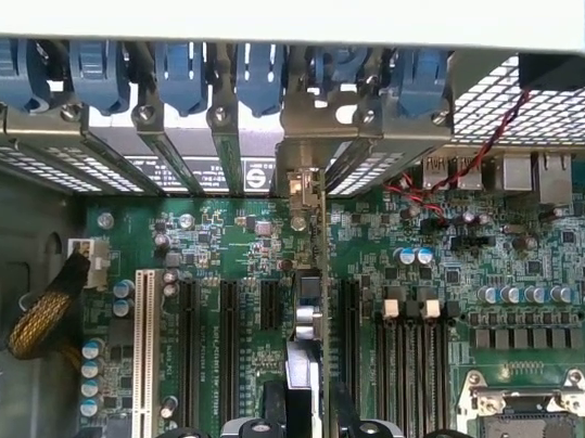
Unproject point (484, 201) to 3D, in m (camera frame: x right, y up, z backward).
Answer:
(0.104, 0.010, -0.237)

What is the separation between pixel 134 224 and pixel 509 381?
215 millimetres

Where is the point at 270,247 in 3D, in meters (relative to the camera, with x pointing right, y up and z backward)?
(-0.012, -0.015, -0.225)

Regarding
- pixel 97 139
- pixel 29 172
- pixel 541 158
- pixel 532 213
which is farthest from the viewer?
pixel 532 213

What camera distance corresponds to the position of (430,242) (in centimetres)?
23.3

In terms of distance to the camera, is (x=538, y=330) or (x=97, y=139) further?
(x=538, y=330)

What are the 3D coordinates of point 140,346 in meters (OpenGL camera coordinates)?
(-0.074, -0.062, -0.201)

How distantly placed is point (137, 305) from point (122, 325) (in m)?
0.017

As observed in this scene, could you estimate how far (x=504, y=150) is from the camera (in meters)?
0.206

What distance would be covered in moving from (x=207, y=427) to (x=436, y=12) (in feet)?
0.673

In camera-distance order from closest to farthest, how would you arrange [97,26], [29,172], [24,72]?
1. [97,26]
2. [24,72]
3. [29,172]

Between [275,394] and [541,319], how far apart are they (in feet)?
0.589

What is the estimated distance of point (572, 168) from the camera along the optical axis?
0.236 metres

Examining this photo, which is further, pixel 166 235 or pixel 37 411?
pixel 166 235

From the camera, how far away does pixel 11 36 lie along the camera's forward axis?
0.073m

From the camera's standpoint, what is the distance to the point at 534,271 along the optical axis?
236 millimetres

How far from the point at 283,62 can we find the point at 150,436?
0.594 feet

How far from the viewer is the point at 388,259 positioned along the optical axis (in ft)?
0.754

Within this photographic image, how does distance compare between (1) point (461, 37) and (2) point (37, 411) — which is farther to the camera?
(2) point (37, 411)

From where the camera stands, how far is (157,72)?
0.336 feet

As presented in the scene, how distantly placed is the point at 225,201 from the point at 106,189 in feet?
0.194

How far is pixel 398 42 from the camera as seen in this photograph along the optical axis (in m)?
0.079

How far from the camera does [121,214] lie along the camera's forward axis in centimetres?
21.9
